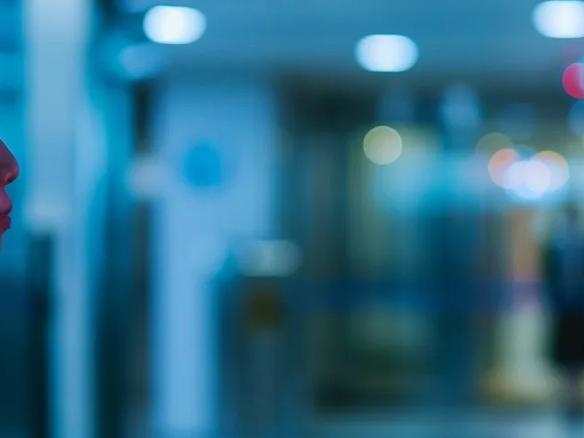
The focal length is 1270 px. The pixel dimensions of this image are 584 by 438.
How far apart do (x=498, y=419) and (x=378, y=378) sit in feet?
3.56

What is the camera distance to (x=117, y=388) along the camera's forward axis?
5264 millimetres

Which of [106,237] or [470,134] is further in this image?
[470,134]

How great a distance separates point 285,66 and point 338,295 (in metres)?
2.09

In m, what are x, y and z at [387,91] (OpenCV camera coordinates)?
(0.81, -1.07, 10.69)

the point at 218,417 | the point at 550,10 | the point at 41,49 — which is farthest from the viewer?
the point at 218,417

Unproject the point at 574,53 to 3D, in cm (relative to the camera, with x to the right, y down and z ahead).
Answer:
(201, -118, 896)

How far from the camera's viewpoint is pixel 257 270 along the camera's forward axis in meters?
9.65

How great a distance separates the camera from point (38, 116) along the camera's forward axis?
16.6 feet

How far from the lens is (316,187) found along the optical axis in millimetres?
10825

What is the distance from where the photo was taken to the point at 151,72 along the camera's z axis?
9504mm

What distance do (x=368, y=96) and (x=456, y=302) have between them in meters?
1.90

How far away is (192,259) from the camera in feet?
31.8

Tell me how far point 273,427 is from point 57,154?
515 cm

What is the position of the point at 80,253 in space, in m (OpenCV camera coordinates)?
(-0.84, 0.14, 5.14)

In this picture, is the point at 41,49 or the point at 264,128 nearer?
the point at 41,49

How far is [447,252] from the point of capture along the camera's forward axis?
10.7 metres

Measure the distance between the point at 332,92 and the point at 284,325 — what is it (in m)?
2.19

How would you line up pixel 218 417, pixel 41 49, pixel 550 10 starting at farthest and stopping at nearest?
pixel 218 417, pixel 550 10, pixel 41 49

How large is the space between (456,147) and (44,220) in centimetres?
601

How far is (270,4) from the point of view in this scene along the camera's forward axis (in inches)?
285

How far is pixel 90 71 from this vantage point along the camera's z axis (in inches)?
203
